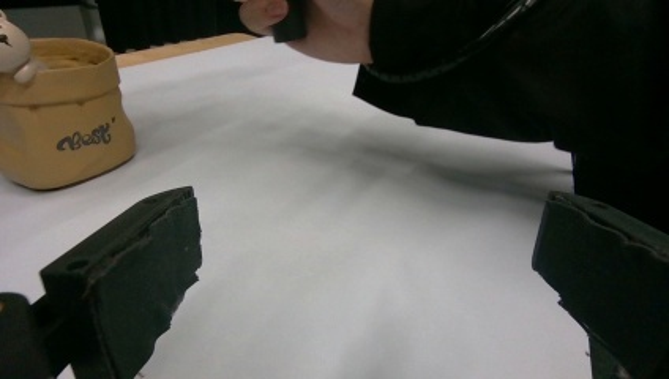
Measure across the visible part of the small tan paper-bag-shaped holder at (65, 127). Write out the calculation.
True size ≈ 10.4 cm
Edge pixels: (67, 38), (67, 185)
Size in pixels = 185 - 38 = 147 px
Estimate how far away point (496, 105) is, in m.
0.235
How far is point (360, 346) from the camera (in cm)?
17.0
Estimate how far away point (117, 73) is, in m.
0.231
